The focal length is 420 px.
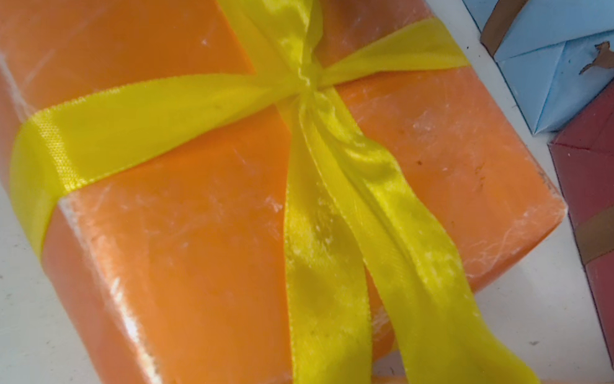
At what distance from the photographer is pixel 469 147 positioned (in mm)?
137

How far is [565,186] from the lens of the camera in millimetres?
261

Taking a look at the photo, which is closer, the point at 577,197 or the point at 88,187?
the point at 88,187

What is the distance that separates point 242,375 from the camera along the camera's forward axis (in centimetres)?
8.2

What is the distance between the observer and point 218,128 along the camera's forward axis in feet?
0.35

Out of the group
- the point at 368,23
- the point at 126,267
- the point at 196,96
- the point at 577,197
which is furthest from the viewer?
the point at 577,197

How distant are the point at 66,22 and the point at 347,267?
3.67 inches

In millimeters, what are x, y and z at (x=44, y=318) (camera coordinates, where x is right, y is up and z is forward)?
(-95, -43, 142)

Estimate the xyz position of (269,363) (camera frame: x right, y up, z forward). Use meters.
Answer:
(-0.008, -0.035, 0.085)

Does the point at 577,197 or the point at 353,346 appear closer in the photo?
the point at 353,346

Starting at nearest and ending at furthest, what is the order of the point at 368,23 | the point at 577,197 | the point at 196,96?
the point at 196,96 < the point at 368,23 < the point at 577,197

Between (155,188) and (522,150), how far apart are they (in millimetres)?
116

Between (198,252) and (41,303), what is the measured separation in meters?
0.09

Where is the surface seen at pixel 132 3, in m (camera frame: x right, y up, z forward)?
(-0.048, 0.047, 0.120)

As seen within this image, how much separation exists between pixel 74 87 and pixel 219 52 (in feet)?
0.13

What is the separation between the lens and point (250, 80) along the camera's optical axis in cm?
11.7

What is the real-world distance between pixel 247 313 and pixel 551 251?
0.22 meters

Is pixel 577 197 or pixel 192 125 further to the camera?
pixel 577 197

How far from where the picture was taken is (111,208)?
0.09 metres

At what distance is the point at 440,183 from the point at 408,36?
5.0cm

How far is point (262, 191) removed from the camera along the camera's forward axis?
0.10 m

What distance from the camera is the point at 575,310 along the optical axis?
0.743 feet

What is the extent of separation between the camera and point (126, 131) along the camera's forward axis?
0.10 m
